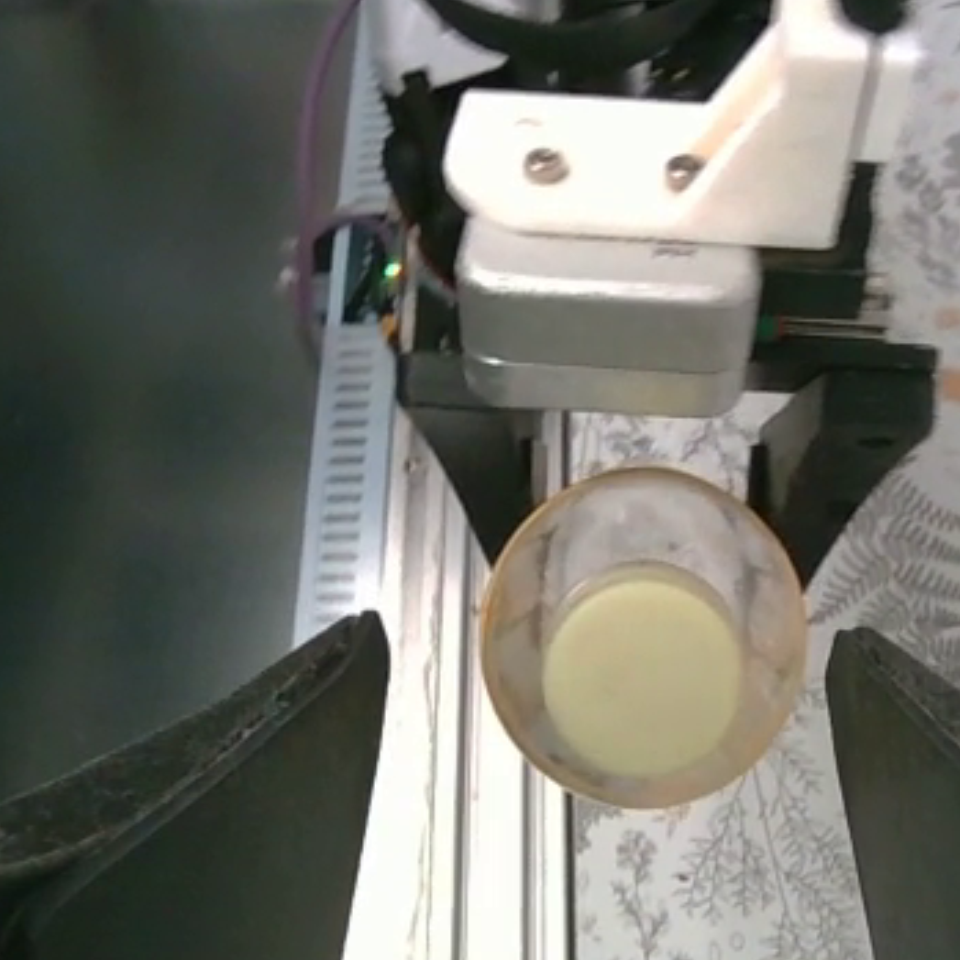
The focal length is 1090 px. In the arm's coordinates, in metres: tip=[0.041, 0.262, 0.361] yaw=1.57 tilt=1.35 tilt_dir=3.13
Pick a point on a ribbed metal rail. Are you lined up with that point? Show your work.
Ribbed metal rail: pixel (422, 953)
Spot straight below the gripper: (605, 659)
Error right in the image ≈ -0.069 m
Error up in the image ≈ -0.010 m
Image right, in the arm's axes = (cos(yaw), sin(yaw)) = (cos(1.57), sin(1.57)) = (0.001, 1.000)
Image up, in the arm's axes = (-sin(yaw), cos(yaw)) = (-1.000, 0.001)
Move = error right × image right + error up × image up = -0.069 × (0.001, 1.000) + (-0.010) × (-1.000, 0.001) = (0.010, -0.069) m
Target = tip + move = (0.041, 0.262) + (0.010, -0.069) = (0.051, 0.193) m
Distance to move = √(0.010² + (-0.069)²) = 0.070 m
Lined up (within 0.02 m)? 0.070 ≥ 0.02, so no
